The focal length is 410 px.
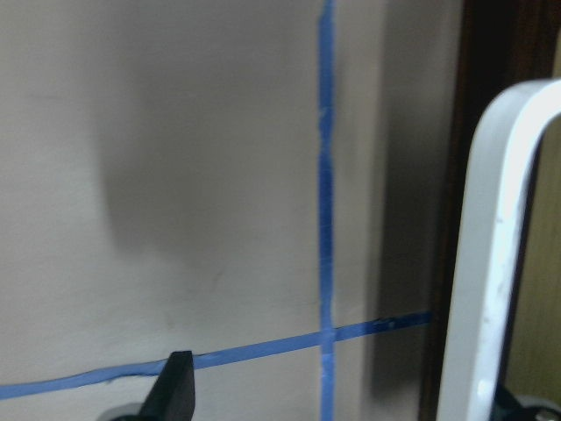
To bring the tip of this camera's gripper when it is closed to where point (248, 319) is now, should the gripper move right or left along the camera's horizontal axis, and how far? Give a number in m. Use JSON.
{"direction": "left", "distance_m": 0.034}

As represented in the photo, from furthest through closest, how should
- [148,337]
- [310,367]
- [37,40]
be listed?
[310,367]
[148,337]
[37,40]

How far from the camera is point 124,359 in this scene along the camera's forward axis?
0.772 ft

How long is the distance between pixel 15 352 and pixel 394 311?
233mm

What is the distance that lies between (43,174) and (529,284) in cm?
23.8

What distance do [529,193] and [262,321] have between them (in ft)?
0.538

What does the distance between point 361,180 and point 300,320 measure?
0.099 m

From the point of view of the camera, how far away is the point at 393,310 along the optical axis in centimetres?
28.5

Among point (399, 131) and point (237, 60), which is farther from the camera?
point (399, 131)

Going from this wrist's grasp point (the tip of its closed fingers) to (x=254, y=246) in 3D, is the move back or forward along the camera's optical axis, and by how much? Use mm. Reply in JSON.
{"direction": "forward", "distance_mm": 84}

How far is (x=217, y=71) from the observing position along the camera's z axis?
0.216m

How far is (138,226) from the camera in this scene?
22.1 cm

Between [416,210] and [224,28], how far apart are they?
0.165 m

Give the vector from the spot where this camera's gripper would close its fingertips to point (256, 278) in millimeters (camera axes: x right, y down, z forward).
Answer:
(-29, -17, 89)

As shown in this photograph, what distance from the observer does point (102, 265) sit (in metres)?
0.220

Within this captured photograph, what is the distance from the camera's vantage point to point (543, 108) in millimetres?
158

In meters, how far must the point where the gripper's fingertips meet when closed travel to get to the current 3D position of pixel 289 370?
0.121

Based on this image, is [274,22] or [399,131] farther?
[399,131]

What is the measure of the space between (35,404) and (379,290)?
0.217m

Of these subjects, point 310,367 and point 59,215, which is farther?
point 310,367

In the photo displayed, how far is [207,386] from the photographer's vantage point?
0.255 metres

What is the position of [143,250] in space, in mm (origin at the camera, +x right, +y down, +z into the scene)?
(-77, 21, 225)

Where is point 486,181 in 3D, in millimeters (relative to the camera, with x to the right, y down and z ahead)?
(82, -12, 164)

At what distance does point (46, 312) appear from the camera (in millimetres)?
216

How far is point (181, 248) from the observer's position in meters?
0.231

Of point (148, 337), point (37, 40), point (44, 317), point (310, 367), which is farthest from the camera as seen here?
point (310, 367)

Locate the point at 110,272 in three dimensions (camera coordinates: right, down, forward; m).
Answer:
(-0.094, 0.033, 0.222)
